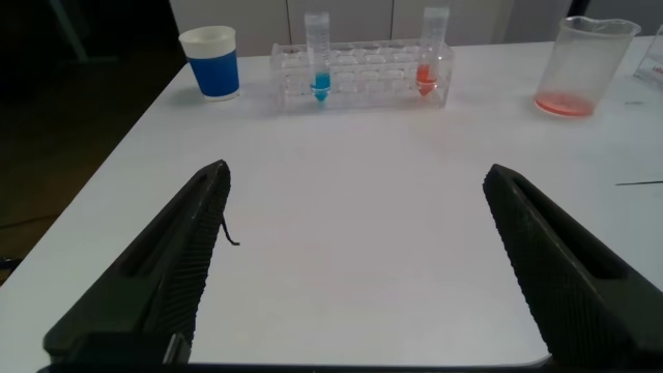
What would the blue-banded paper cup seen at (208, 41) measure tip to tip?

103 mm

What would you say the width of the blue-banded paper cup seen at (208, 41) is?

63 mm

